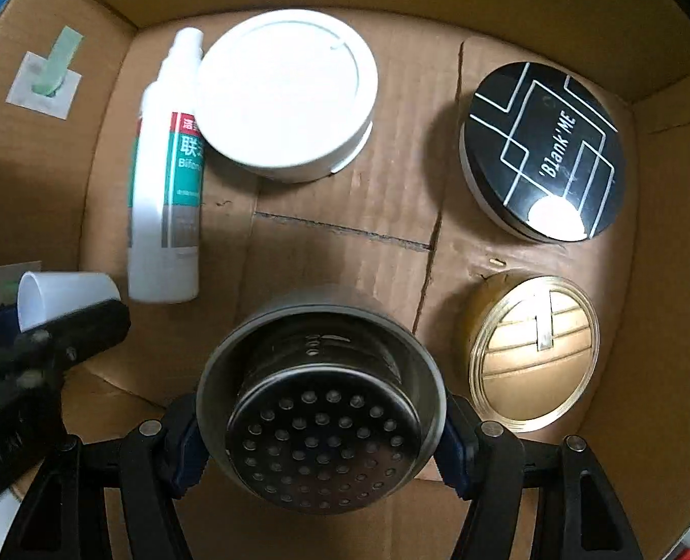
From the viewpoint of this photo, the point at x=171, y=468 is 6.0 centimeters away.
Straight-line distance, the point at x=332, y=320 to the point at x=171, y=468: 6.0 centimeters.
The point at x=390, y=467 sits 7.2 centimeters from the camera.
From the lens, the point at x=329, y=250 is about 13.4 centimeters away.
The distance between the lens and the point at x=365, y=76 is 9.0 centimeters.
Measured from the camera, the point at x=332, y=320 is 8.3 centimeters away.
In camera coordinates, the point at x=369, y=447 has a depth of 7.0 centimeters.
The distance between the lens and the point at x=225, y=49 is 8.7 centimeters.
